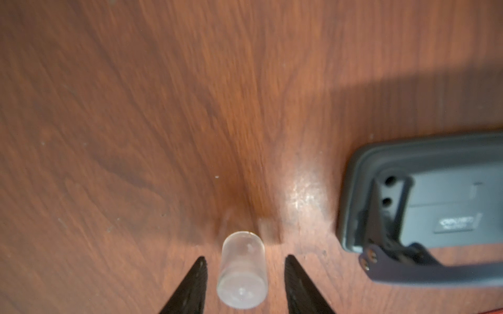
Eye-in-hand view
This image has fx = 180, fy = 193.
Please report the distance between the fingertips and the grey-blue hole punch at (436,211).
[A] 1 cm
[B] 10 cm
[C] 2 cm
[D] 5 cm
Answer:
[B]
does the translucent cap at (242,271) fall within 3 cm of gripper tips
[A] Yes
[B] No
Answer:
[A]
